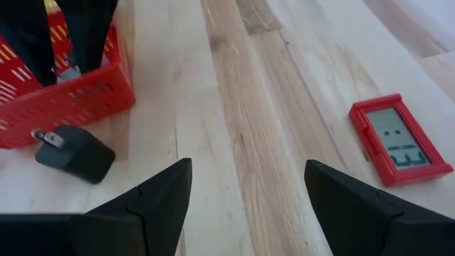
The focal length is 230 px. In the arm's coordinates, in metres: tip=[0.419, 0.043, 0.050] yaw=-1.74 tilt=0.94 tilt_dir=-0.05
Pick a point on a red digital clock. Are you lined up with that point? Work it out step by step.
Red digital clock: pixel (399, 139)
Going straight down, the gripper lands at: (258, 204)
Error right in the picture ≈ 0.100 m
Error up in the picture ≈ 0.036 m
Picture right, in the arm's axes = (cos(yaw), sin(yaw)) = (cos(-1.74), sin(-1.74)) = (-0.168, -0.986)
Picture up, in the arm's axes = (-sin(yaw), cos(yaw)) = (0.986, -0.168)
Move = error right × picture right + error up × picture up = 0.100 × (-0.168, -0.986) + 0.036 × (0.986, -0.168) = (0.019, -0.105) m
New position = tip + move = (0.419, 0.043) + (0.019, -0.105) = (0.438, -0.062) m
Length of the move = √(0.019² + (-0.105)²) = 0.107 m
Lined up (within 0.02 m)? 0.107 ≥ 0.02, so no
